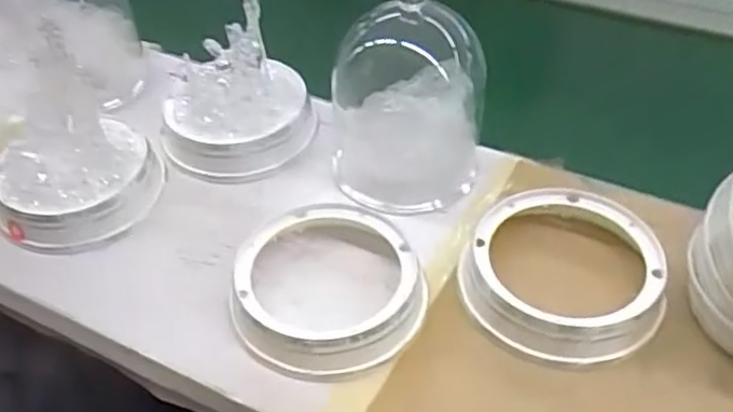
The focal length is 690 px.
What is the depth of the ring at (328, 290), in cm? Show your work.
Opposite edges: (231, 290), (427, 290)
Real span ≈ 15.1 cm
Apparent span = 427 - 231 = 196 px
Depth = focal length × real span / apparent span = 690 × 15.1 / 196 = 53.2 cm
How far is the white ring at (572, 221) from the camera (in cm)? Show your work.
Opposite edges: (456, 276), (668, 276)
Real span ≈ 16.1 cm
Apparent span = 668 - 456 = 212 px
Depth = focal length × real span / apparent span = 690 × 16.1 / 212 = 52.4 cm
